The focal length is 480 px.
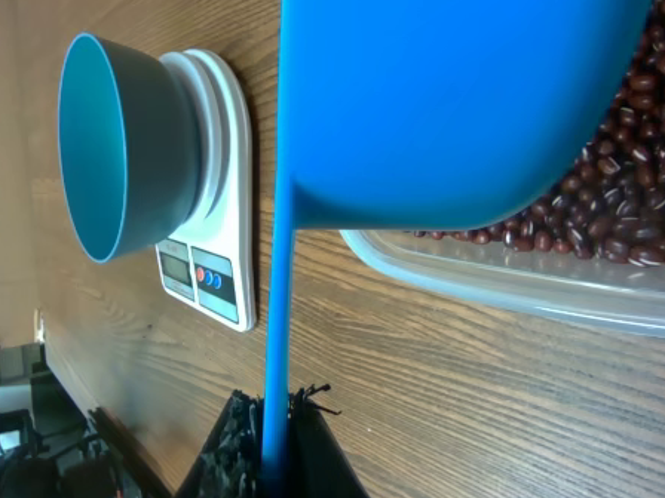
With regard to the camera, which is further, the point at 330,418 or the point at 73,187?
the point at 73,187

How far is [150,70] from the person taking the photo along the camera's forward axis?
315mm

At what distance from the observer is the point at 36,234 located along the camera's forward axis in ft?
3.269

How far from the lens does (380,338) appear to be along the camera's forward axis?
0.954 feet

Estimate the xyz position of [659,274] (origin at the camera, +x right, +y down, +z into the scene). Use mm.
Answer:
(96, 8, 151)

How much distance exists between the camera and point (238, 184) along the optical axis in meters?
0.346

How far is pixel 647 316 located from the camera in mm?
127

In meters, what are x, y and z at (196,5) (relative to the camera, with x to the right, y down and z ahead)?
(-0.118, -0.212, 0.405)

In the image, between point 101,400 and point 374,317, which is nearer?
point 374,317

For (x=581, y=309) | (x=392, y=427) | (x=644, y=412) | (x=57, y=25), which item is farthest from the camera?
(x=57, y=25)

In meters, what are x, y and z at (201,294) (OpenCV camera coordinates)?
(-0.116, 0.040, 0.415)

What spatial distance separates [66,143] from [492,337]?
0.374 metres

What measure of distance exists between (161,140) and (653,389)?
0.935 feet

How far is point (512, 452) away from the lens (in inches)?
9.31

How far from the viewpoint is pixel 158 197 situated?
0.311m

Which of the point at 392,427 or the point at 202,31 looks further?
the point at 202,31

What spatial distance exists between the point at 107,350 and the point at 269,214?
479mm

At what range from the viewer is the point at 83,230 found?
38.7 cm

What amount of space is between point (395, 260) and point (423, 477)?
0.158 m

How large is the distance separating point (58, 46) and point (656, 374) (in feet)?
2.815

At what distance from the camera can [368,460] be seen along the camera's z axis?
0.309 metres

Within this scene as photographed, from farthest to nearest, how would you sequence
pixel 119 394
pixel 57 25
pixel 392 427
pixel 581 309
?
pixel 57 25 > pixel 119 394 > pixel 392 427 > pixel 581 309

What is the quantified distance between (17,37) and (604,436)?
1.173 meters
